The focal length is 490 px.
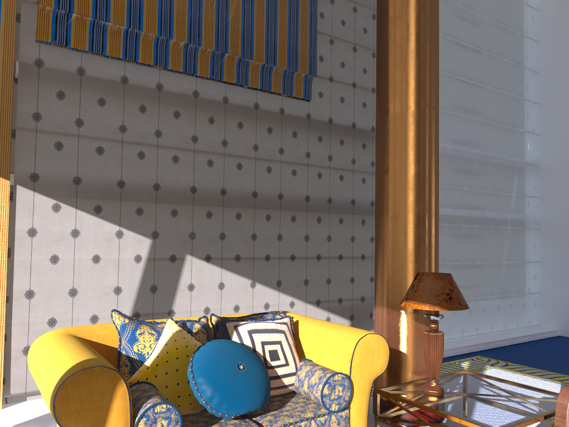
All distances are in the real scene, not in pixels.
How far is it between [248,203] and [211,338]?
2023 mm

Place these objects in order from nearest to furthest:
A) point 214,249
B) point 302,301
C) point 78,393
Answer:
point 78,393
point 214,249
point 302,301

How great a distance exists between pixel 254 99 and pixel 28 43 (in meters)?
2.04

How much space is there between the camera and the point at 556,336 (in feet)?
24.2

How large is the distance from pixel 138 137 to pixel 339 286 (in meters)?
2.70

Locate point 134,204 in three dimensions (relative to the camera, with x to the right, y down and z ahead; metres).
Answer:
(-1.39, -0.12, 4.26)

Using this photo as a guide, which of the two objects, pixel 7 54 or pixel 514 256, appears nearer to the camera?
pixel 7 54

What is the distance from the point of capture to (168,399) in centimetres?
255

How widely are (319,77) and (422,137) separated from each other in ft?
6.90

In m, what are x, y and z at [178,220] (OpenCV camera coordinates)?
(-1.07, 0.02, 4.49)

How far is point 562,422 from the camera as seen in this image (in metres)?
2.80

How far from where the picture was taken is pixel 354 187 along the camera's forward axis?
226 inches

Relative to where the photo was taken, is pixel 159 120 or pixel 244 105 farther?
pixel 244 105

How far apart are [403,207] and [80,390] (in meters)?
2.54

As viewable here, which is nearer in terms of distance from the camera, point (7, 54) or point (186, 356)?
point (186, 356)

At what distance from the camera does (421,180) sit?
3731 mm

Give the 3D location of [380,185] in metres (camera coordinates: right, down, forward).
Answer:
(0.67, -0.26, 3.87)

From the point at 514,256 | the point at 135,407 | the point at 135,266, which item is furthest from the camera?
the point at 514,256

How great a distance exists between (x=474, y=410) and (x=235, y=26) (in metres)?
9.19

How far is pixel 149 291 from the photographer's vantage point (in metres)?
4.32

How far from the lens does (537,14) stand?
7.89 meters

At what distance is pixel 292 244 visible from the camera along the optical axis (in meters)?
5.21

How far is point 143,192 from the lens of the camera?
14.2ft
